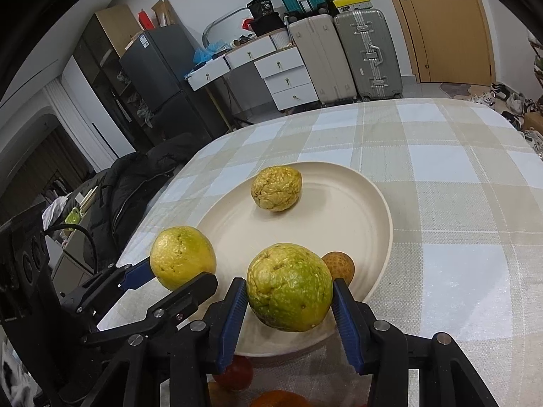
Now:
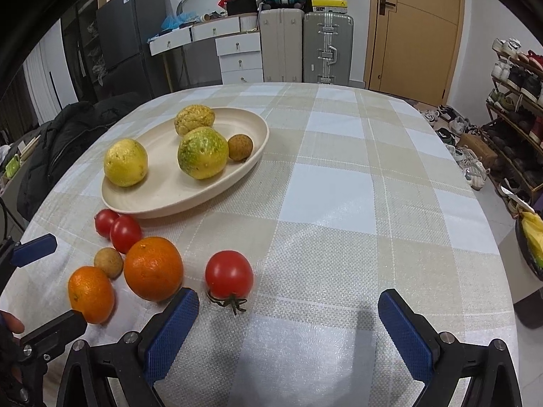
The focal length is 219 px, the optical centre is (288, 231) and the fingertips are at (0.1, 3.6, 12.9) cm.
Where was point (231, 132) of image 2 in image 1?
[328, 199]
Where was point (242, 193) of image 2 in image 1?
[370, 304]
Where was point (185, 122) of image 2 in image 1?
[267, 195]
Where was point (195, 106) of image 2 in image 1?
[273, 169]
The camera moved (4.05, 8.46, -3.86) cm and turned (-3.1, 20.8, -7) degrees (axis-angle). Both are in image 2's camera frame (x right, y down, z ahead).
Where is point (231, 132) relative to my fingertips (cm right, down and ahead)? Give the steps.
Match in image 1: (328, 199)
Lens distortion: too large to triangulate
Estimated depth ≈ 26.5 cm
Right of the camera ≈ -7.6 cm
Down from the camera ≈ -13.3 cm
From the fingertips = (right, down, depth) - fingertips = (-7.6, -13.3, 26.5) - (0.1, 3.6, 12.9) = (-7.7, -16.9, 13.6) cm
Between the fingers? no
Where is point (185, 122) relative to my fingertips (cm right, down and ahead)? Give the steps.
Match in image 1: (267, 195)
Lens distortion: too large to triangulate
Estimated depth ≈ 23.4 cm
Right of the camera ≈ -13.3 cm
Down from the camera ≈ -14.1 cm
From the fingertips = (right, down, depth) - fingertips = (-13.3, -14.1, 23.4) - (0.1, 3.6, 12.9) = (-13.4, -17.7, 10.5) cm
Between the fingers? no
